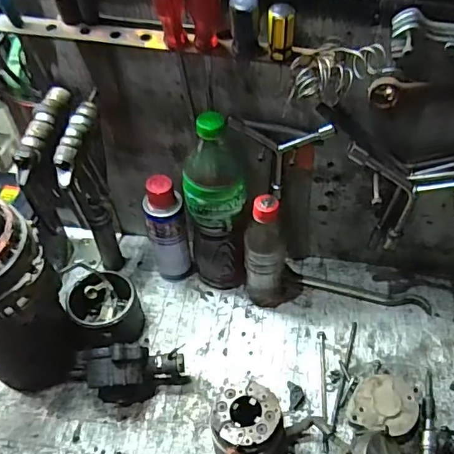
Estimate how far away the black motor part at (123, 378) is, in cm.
61.2
